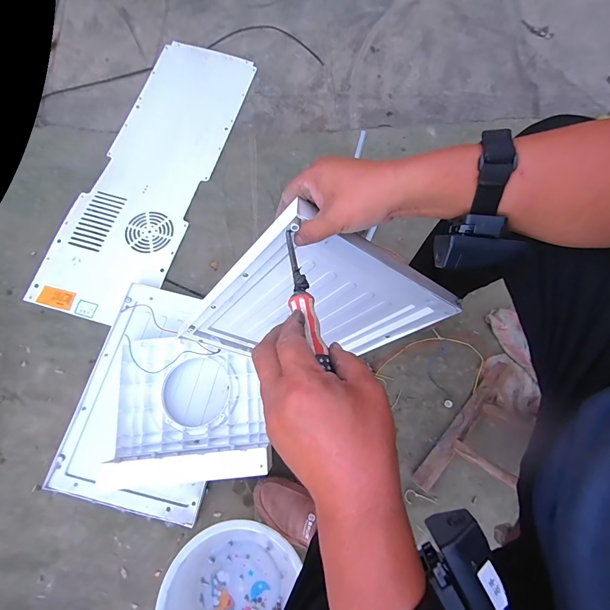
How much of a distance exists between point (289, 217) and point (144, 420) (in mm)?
544

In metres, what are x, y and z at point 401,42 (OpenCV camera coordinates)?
(0.302, -0.819, 0.996)

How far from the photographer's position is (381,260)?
0.377 meters

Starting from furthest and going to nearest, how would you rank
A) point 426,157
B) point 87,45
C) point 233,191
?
point 87,45, point 233,191, point 426,157

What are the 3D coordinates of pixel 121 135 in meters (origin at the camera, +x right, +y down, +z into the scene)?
(-0.496, -0.459, 0.865)

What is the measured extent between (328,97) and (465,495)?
104.0 cm

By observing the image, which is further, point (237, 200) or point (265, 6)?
point (265, 6)

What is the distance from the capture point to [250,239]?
786 millimetres

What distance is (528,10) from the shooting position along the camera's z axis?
3.343 feet

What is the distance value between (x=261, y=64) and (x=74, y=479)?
115.4cm

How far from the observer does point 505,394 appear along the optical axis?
69.4cm

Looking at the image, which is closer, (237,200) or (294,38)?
(237,200)

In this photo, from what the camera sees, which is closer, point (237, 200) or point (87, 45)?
point (237, 200)

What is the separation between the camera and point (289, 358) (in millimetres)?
226

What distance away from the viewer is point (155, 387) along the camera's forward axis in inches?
25.80

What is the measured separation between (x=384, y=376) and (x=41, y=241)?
0.861 m

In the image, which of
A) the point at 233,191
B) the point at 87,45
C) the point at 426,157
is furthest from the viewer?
the point at 87,45

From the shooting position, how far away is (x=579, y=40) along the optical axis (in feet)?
3.222

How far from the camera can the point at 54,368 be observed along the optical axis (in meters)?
0.688

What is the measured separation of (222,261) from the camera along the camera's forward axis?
2.540 ft

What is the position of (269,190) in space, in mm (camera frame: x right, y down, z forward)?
(-93, -298, 832)

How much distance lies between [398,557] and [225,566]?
1.958ft

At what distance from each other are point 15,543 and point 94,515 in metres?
0.139
